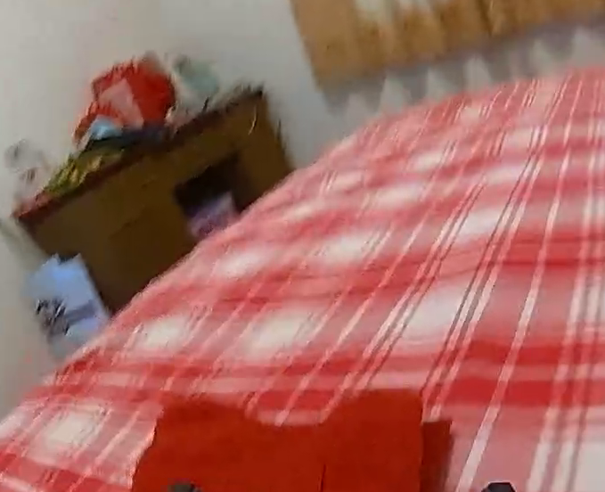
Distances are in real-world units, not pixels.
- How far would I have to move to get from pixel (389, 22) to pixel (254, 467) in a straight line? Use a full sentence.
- Going straight from pixel (389, 22) to pixel (254, 467) covers 2.20 m.
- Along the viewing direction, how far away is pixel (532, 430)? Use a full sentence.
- The camera sees pixel (532, 430) at a depth of 0.28 m.
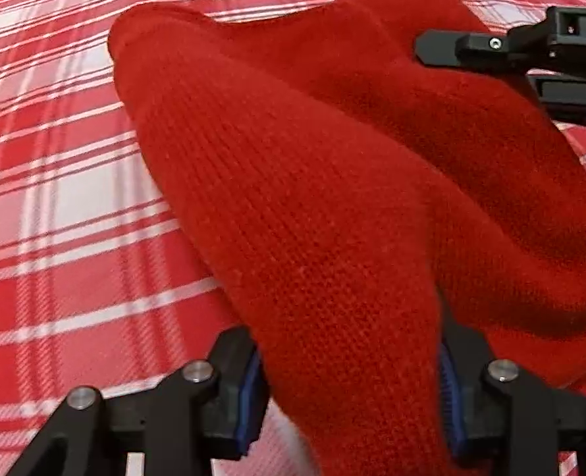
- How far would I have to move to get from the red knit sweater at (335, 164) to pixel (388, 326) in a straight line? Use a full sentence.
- Going straight from the red knit sweater at (335, 164) to pixel (388, 326) covers 0.05 m.
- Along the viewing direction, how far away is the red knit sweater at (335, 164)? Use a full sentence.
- The camera sees the red knit sweater at (335, 164) at a depth of 0.11 m.
